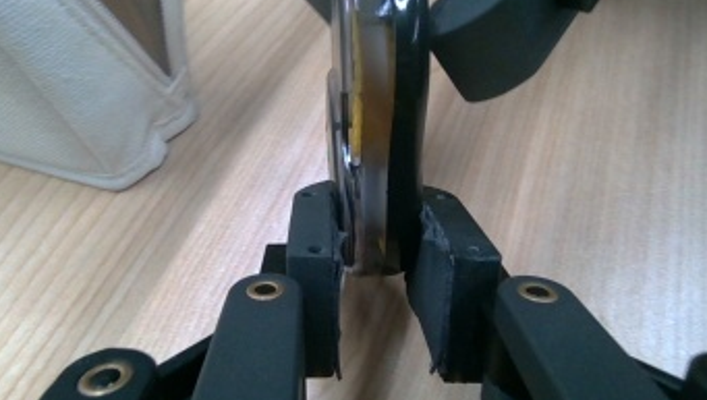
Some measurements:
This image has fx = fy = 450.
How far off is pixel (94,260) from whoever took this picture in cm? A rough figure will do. 12 cm.
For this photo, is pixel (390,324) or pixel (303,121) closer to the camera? Pixel (390,324).
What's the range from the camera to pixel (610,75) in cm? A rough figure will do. 16 cm.
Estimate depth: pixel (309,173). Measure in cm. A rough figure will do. 14 cm.
